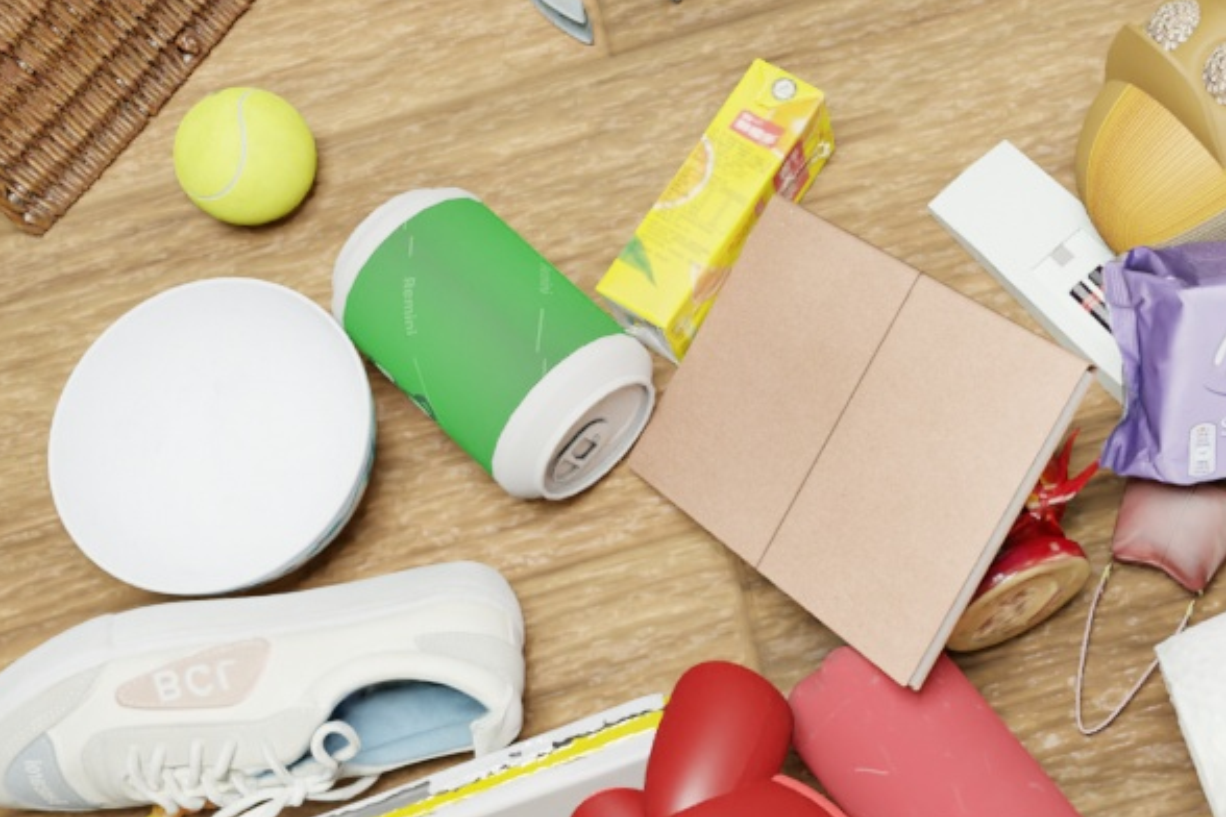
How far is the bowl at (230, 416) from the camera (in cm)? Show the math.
Opposite edges: (47, 435), (376, 435)
Physical span: about 14.8 cm
Span in pixels = 376 - 47 = 329 px
Focal length: about 1910 px
Depth = focal length * physical span / span in pixels = 1910 * 14.8 / 329 = 85.9 cm
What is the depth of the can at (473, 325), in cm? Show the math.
Opposite edges: (363, 219), (619, 463)
Physical span: about 15.9 cm
Span in pixels = sqrt((619 - 363)^2 + (463 - 219)^2) = 354 px
Depth = focal length * physical span / span in pixels = 1910 * 15.9 / 354 = 85.8 cm
